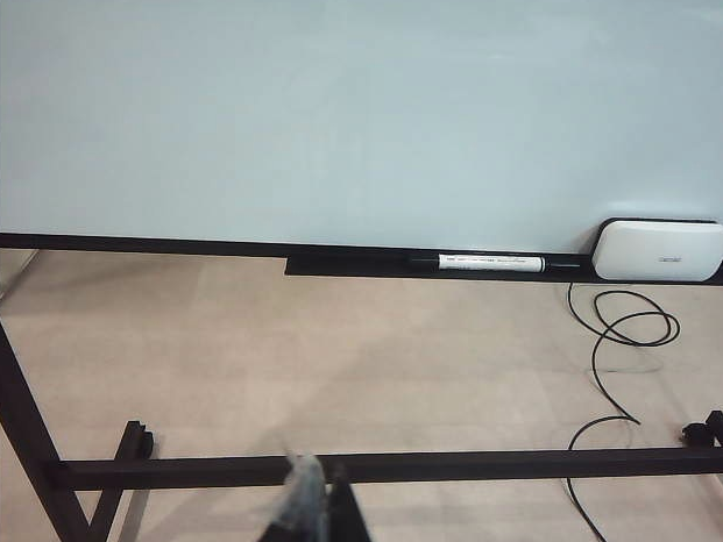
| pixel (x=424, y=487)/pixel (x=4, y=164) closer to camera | Pixel (x=4, y=164). |
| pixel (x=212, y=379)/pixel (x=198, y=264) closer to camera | Pixel (x=212, y=379). |
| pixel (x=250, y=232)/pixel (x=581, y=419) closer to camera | Pixel (x=250, y=232). |
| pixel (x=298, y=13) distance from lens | 40.0 cm. |
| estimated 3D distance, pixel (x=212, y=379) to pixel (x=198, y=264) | 49.8 cm. |
